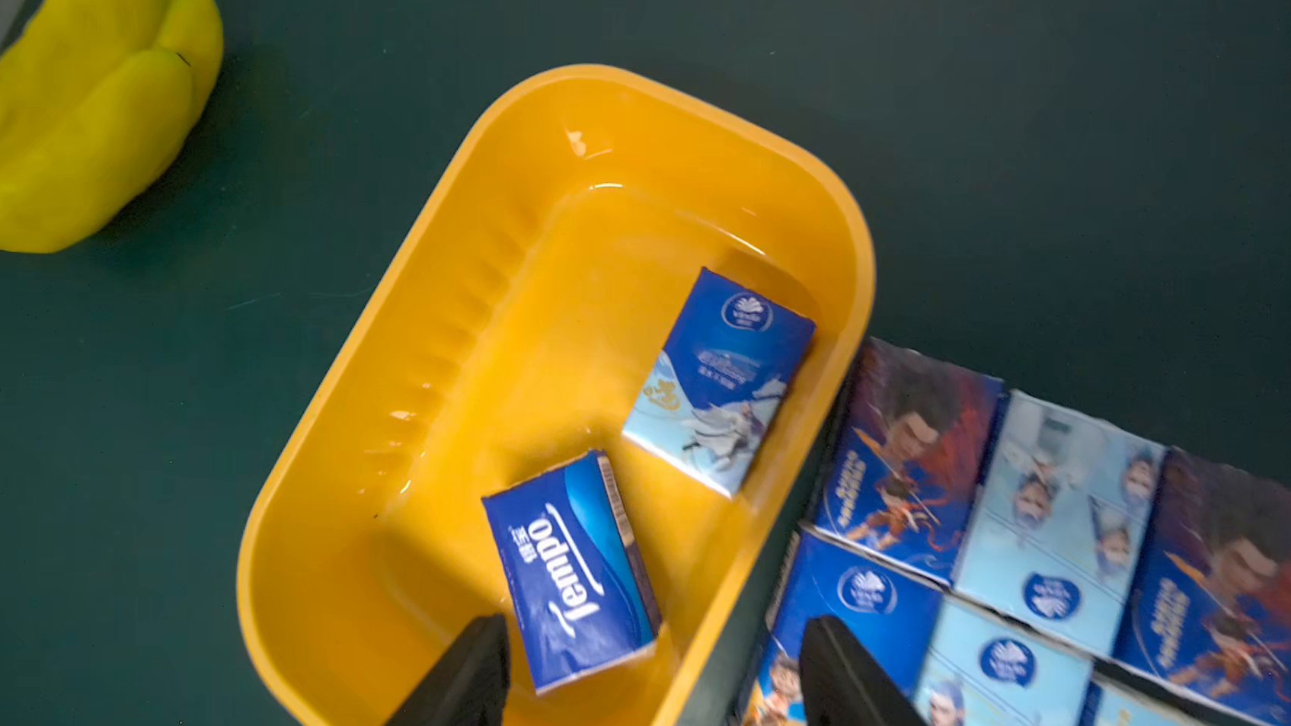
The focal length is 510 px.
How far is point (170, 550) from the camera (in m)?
0.267
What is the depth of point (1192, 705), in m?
0.196
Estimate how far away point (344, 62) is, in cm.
30.7
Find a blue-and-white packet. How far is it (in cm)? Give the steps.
Location: (717, 380)
Endpoints: (675, 469), (762, 297)
Apparent span = sqrt((762 - 675)^2 + (469 - 297)^2) = 193 px
Actual span: about 7.5 cm
Distance from the camera = focal length * actual span / apparent span = 510 * 7.5 / 193 = 19.8 cm
